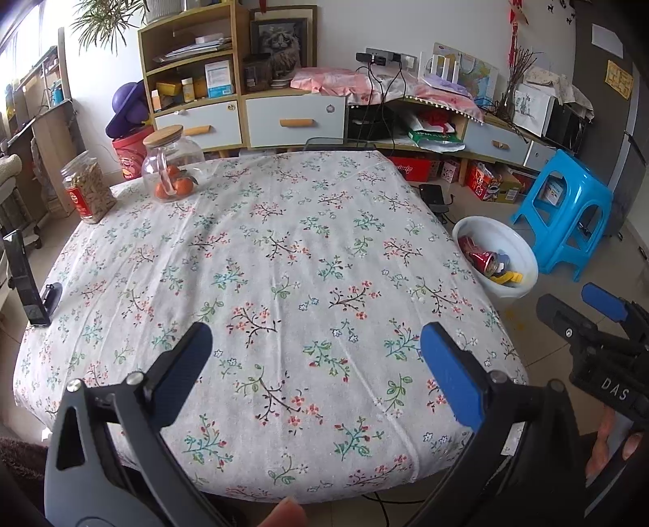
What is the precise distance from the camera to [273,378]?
0.692 ft

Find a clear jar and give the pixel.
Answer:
(87, 193)

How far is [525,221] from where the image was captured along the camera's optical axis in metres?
0.926

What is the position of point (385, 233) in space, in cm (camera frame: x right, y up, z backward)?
(10.4, 3.1, -35.6)

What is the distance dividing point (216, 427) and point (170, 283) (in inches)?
7.36

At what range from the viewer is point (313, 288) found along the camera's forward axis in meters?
0.288

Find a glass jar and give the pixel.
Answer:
(172,166)

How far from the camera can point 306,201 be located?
16.23 inches

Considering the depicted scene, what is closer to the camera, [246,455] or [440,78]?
[246,455]

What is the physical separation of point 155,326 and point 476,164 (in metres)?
1.378

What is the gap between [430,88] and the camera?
2.627ft

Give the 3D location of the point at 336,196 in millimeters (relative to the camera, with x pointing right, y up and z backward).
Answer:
(37, 101, -423)

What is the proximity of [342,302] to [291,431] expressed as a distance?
0.491 feet

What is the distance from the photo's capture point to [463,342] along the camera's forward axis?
22.7cm

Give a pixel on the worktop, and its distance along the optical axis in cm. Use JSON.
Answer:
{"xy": [284, 260], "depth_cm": 31.8}

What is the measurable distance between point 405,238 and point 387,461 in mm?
289

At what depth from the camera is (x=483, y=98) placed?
92.4cm

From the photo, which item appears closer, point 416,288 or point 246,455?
point 246,455

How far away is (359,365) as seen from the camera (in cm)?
22.0
